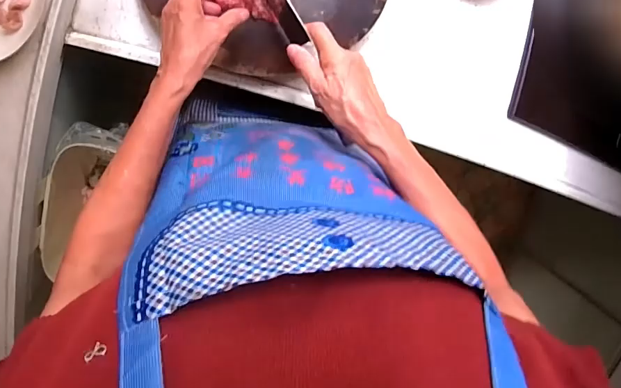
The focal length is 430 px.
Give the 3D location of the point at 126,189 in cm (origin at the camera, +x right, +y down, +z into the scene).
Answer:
(-16.1, -0.3, 35.0)

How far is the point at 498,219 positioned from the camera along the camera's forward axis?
1.727 meters

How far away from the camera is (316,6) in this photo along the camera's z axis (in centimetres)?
47.7

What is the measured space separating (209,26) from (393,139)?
20.6 cm

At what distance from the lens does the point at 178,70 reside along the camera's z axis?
1.198 ft

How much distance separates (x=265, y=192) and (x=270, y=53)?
27.4 centimetres

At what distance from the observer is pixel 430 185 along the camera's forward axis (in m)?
0.389

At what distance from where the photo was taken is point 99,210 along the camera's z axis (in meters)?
0.339

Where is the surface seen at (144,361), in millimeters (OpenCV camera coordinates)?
(-75, 80, 180)

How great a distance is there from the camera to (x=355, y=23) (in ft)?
1.617

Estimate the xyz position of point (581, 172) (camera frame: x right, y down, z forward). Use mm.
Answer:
(512, -28, 685)

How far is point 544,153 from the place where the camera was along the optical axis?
2.139ft

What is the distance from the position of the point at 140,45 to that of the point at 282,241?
1.238 feet

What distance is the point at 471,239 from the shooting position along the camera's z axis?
1.283ft

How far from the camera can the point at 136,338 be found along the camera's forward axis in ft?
0.622
